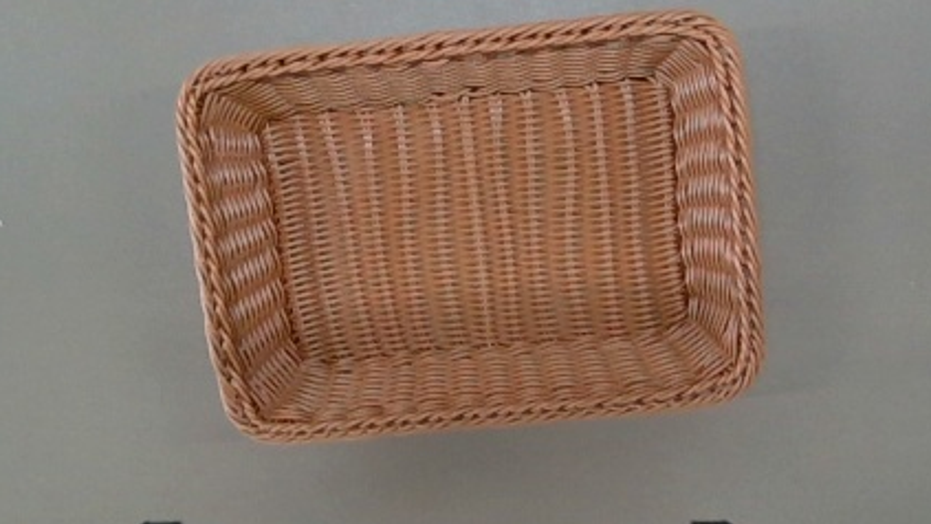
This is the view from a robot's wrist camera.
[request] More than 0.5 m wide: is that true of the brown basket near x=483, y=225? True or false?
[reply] false
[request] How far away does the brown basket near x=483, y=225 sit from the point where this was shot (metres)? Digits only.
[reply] 0.579
